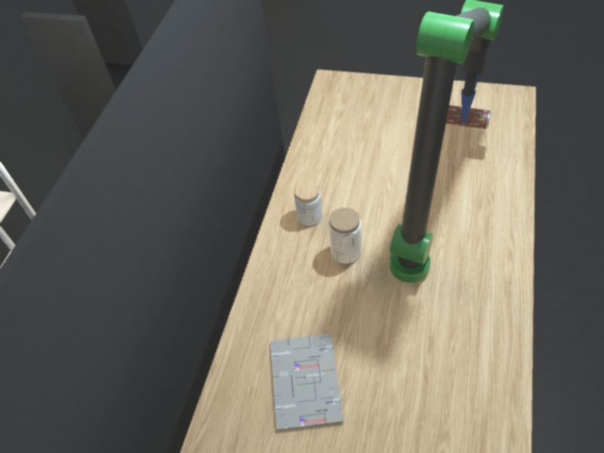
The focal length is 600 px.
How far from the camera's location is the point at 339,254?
1551 millimetres

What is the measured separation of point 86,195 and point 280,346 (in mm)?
584

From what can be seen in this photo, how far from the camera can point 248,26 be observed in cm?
186.4

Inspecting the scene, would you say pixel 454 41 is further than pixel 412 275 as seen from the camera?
No

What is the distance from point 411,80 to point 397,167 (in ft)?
1.349

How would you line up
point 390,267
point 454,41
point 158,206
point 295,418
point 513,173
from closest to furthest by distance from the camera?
point 454,41 < point 295,418 < point 158,206 < point 390,267 < point 513,173

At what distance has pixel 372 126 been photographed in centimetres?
189.8

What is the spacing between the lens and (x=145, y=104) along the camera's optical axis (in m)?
1.305

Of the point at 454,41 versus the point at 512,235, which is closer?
the point at 454,41

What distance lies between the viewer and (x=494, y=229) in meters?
1.609

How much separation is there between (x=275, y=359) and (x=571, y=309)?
4.669ft

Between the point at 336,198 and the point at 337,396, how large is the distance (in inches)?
23.63

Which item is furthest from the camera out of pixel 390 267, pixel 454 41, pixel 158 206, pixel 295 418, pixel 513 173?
pixel 513 173

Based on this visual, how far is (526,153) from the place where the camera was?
176.8 centimetres

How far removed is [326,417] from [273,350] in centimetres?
20.8

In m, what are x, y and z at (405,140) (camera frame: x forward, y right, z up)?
(1.846, 0.318, 0.264)

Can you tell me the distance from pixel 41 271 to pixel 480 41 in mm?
1112

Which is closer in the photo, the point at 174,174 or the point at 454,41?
the point at 454,41

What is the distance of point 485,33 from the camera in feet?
4.665

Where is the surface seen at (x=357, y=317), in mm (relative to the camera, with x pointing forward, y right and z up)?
(1479, 137, -225)

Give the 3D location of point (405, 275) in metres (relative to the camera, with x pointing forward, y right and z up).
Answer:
(1.505, 0.259, -0.124)

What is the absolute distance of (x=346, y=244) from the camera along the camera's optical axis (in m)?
1.510

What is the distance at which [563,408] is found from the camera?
208.2 cm
